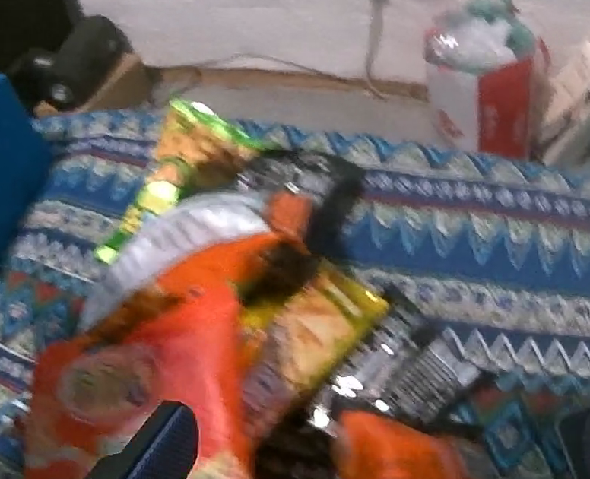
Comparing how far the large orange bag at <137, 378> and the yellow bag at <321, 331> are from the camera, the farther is the yellow bag.
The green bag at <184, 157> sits 0.306 m from the camera.
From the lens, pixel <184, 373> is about 0.207 m away.
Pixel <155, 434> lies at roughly 0.093 m from the camera.
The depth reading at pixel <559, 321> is 0.274 m.
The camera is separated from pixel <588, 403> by 0.240 m.
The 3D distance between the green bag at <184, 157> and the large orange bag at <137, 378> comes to 0.152 m.
